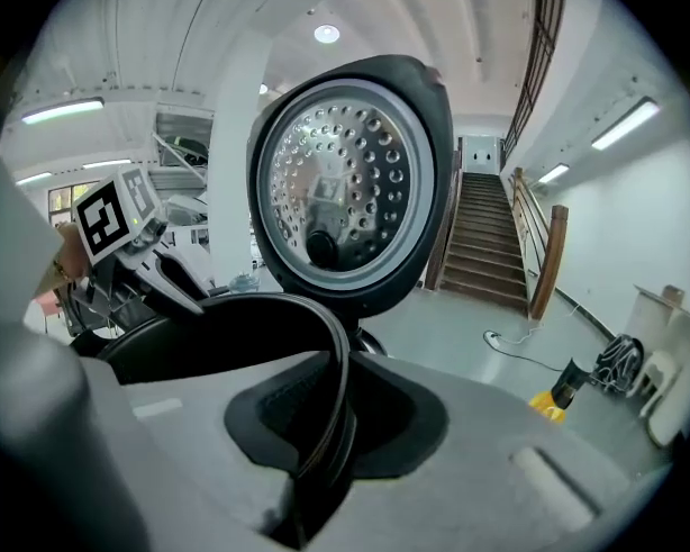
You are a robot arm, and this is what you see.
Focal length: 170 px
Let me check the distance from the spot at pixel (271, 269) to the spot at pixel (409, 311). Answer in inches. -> 63.7 in
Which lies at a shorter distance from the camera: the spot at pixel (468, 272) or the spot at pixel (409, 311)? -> The spot at pixel (409, 311)
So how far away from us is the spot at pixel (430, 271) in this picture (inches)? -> 79.2 in
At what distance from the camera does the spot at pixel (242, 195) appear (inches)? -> 37.3 in
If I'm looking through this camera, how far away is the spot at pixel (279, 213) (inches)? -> 8.7 in
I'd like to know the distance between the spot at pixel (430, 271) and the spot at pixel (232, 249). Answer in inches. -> 82.8 in
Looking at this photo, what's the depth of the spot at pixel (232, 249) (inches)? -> 40.4 in
